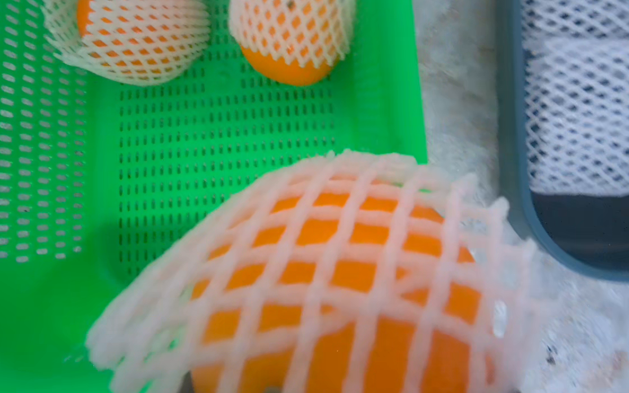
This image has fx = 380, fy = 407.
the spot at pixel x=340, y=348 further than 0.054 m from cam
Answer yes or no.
yes
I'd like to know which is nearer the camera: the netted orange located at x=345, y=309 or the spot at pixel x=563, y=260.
The netted orange located at x=345, y=309 is closer.
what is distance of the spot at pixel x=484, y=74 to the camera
The depth is 0.269 m.
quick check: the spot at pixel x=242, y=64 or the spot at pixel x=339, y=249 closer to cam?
The spot at pixel x=339, y=249 is nearer the lens.
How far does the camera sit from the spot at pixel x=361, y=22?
It's 0.236 m away.
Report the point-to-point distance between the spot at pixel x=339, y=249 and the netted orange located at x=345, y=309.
Just about 0.011 m.
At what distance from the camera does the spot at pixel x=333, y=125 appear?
Its depth is about 0.278 m.
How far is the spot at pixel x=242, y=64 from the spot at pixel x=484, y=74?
Roughly 0.184 m.
